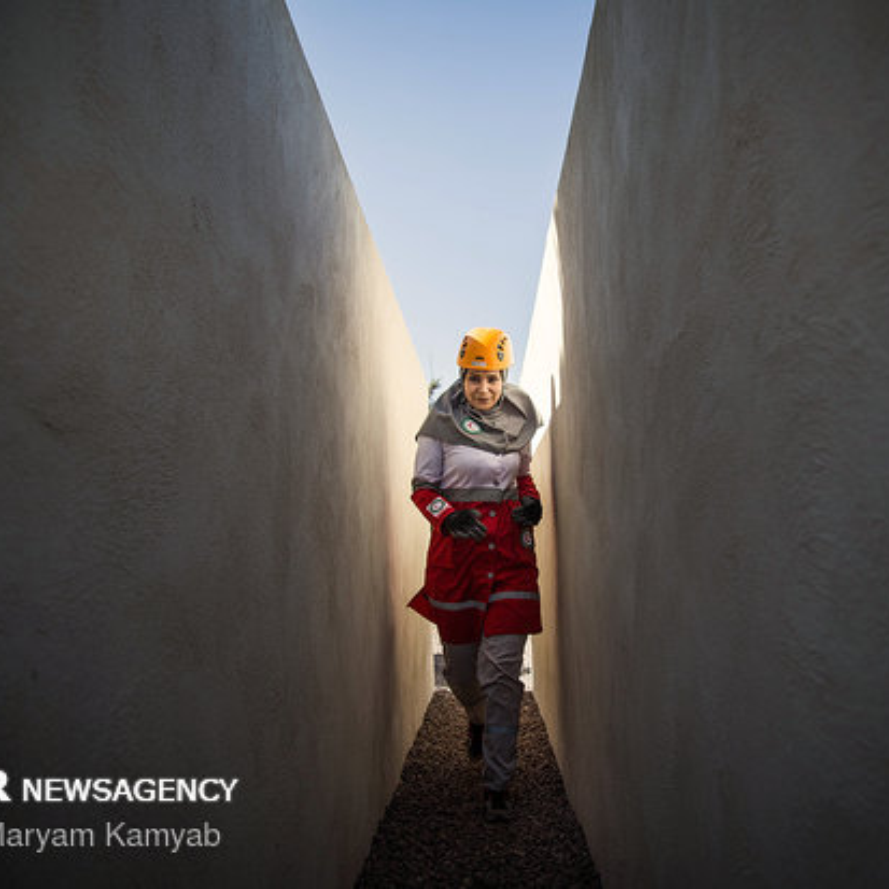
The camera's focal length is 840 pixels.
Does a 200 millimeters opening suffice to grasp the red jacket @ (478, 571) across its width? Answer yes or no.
No
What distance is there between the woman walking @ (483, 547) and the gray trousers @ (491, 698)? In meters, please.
0.504 meters
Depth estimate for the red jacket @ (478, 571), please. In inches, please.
115.0 inches
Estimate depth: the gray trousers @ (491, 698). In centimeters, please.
275.3 centimeters
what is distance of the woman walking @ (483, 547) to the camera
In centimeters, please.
292.4 centimeters
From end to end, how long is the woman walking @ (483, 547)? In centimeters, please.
173.4 centimeters
